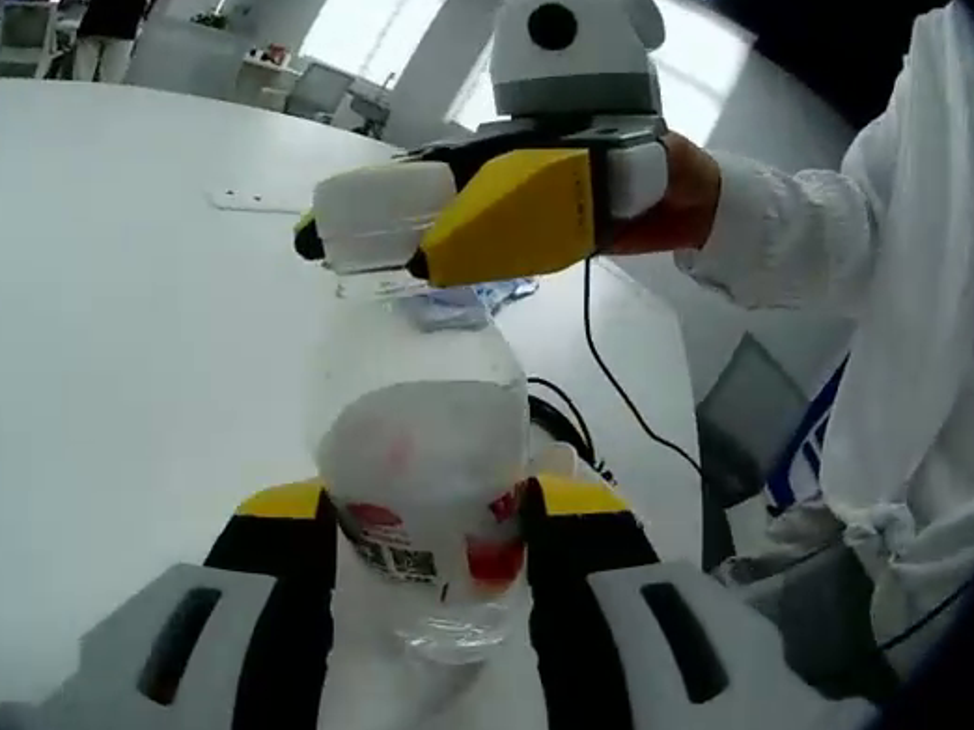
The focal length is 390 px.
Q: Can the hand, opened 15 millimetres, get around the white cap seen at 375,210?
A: nope
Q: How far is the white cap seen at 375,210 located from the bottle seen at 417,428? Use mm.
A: Looks like 47 millimetres.
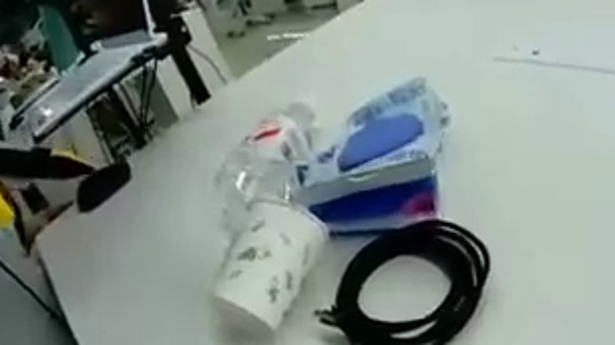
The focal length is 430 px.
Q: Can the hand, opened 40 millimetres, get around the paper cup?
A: nope
